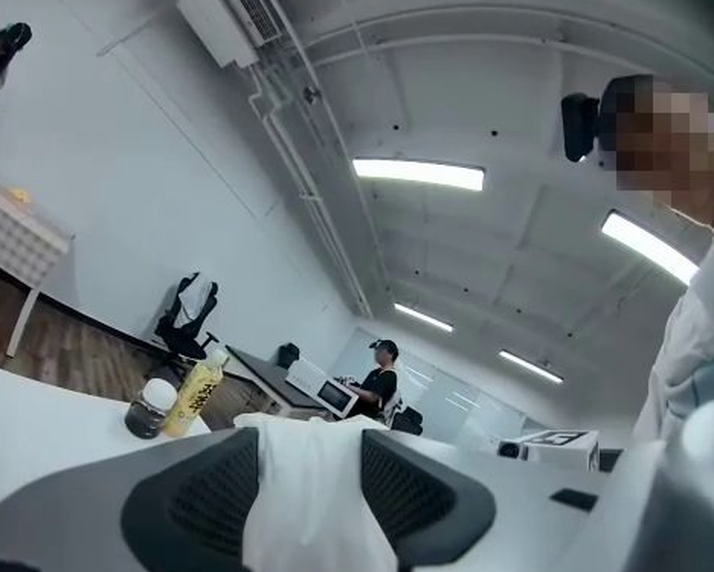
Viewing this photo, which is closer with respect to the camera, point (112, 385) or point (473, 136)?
point (112, 385)

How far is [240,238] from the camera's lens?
260.3 cm

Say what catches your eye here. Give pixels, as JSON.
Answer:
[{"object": "tissue", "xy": [308, 533]}]

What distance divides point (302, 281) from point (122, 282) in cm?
262.7

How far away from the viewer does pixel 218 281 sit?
2488mm

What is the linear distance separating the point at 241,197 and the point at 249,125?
0.855 metres

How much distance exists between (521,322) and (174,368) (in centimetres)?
541.1

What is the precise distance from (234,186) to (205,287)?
1.208 metres

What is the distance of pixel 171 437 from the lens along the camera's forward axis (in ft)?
0.998

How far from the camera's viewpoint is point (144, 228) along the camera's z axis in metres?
1.628

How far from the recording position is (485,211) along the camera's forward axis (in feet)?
9.387

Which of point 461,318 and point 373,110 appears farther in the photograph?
point 461,318

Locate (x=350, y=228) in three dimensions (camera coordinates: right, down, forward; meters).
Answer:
(-0.108, -1.038, 4.139)

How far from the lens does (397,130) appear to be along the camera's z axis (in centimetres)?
248.8

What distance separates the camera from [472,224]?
125.03 inches

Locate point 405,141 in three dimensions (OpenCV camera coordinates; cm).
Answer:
(59.9, -169.2, 256.9)

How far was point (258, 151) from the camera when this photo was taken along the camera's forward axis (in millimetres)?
2474

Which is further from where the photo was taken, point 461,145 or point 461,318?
point 461,318
